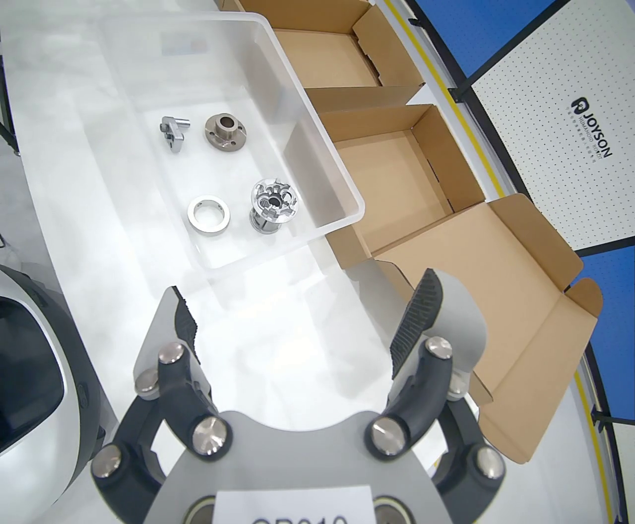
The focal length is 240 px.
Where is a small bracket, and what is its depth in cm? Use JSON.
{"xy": [174, 132], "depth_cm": 28.7}
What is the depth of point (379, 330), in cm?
35.2
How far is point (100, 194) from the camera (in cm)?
25.7
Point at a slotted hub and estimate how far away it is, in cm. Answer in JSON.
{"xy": [271, 203], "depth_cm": 27.9}
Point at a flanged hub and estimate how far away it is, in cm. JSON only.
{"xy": [224, 132], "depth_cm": 31.1}
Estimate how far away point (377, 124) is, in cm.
42.0
